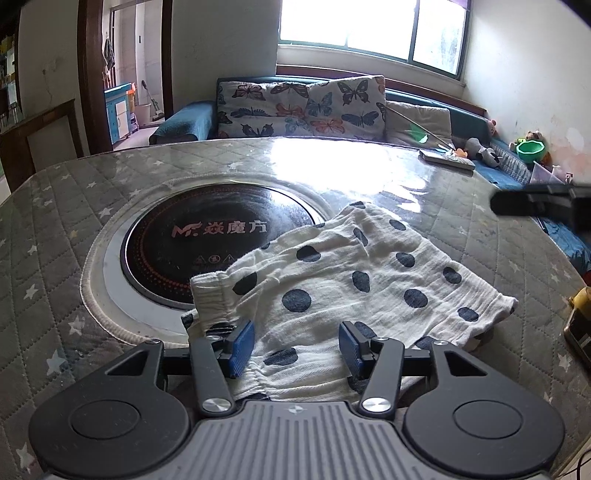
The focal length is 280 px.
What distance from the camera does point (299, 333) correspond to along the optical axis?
16.5 centimetres

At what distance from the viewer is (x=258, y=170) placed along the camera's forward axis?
1.421 feet

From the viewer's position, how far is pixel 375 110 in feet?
5.462

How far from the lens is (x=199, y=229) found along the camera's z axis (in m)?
0.310

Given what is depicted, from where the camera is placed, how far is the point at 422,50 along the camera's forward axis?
2.069m

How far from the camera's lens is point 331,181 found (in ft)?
1.382

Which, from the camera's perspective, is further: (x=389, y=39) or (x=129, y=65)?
(x=129, y=65)

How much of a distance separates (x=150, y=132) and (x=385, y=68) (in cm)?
286.4

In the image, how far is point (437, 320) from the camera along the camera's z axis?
0.626ft

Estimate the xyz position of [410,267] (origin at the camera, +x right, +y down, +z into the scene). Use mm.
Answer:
(107, 6, 243)

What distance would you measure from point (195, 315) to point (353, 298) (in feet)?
0.376

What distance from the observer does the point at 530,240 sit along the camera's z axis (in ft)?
1.158

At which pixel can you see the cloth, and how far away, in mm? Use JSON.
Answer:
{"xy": [347, 281], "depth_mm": 215}

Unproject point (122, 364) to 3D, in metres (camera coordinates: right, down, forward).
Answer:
(-0.058, 0.034, 0.073)

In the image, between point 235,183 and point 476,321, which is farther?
point 235,183

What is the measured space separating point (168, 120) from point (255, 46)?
3.097ft

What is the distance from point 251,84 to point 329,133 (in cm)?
62.0
